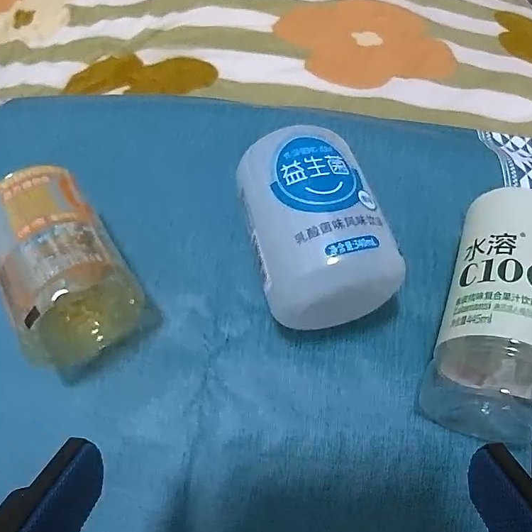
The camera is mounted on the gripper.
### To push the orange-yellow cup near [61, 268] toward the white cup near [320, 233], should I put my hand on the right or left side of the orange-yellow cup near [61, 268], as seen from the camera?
left

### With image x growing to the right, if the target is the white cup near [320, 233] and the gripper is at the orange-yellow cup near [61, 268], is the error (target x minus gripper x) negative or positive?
positive

